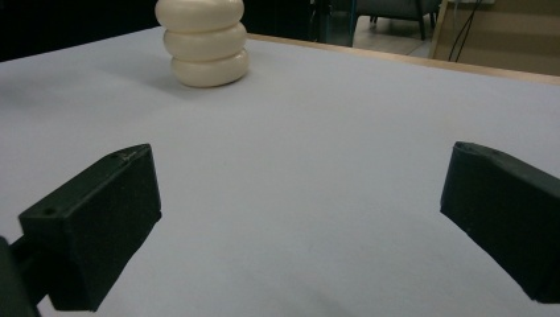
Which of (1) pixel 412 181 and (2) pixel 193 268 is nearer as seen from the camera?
(2) pixel 193 268

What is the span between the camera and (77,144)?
26.6cm

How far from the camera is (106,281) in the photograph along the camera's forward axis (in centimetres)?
6.7

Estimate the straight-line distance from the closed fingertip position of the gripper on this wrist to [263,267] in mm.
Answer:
70

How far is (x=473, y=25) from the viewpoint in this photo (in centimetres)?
123.0

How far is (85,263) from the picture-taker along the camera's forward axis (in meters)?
0.06

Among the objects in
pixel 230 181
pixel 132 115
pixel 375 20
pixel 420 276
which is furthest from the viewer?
pixel 375 20

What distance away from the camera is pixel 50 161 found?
0.25 metres

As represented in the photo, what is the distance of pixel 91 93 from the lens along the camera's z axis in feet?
1.20

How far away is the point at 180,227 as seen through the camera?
180 mm

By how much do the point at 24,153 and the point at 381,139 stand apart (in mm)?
319

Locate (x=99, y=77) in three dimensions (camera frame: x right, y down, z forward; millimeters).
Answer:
(-261, -118, 414)

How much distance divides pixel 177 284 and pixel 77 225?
0.11 metres

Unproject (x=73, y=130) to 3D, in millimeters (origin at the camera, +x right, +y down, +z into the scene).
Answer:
(-210, -29, 290)

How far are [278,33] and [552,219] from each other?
1567 millimetres

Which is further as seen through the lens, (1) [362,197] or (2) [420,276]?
(1) [362,197]

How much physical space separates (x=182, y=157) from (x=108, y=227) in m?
0.18

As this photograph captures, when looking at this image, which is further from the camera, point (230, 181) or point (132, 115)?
point (132, 115)

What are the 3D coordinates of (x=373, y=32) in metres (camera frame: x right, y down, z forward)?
(1.081, -1.454, 3.301)

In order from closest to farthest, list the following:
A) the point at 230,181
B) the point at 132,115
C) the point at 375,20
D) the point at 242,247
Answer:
the point at 242,247, the point at 230,181, the point at 132,115, the point at 375,20

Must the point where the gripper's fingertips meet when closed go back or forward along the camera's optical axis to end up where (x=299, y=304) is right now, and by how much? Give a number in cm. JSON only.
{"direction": "forward", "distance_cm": 2.5}

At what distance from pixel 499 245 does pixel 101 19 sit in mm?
929

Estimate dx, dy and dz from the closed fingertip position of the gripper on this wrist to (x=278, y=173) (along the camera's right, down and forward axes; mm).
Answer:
(-10, 5, 106)

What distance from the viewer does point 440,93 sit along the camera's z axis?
316 mm

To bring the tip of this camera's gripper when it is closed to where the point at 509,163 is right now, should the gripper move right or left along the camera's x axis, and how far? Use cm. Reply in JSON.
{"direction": "right", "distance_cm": 5.0}

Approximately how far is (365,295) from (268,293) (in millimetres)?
47

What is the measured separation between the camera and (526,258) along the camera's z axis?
6.7 cm
